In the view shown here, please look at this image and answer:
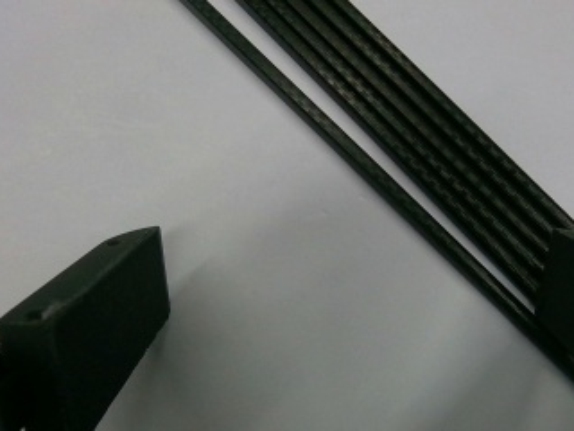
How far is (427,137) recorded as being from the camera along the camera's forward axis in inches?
4.57

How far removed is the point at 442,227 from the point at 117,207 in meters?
0.093

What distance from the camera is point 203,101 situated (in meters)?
0.126

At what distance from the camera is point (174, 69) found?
131 millimetres

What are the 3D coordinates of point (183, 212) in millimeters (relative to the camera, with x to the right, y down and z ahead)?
(-29, -1, 113)

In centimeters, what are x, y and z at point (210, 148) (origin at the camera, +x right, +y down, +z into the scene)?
(-2.3, -2.0, 11.9)

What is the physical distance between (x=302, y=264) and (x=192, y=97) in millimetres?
65

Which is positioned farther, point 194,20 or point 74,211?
point 194,20

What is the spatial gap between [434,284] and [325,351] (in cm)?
3.6

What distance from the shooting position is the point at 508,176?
11.3 centimetres

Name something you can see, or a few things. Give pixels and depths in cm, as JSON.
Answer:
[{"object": "rods", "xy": [404, 151], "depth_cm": 11.5}]

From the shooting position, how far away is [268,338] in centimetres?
10.3

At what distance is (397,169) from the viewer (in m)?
0.117

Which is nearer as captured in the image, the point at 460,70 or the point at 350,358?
the point at 350,358

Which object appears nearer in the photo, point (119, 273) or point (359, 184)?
point (119, 273)

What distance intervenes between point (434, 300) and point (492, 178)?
0.134 feet

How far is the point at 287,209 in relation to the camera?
11.2 cm

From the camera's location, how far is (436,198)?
4.43 inches
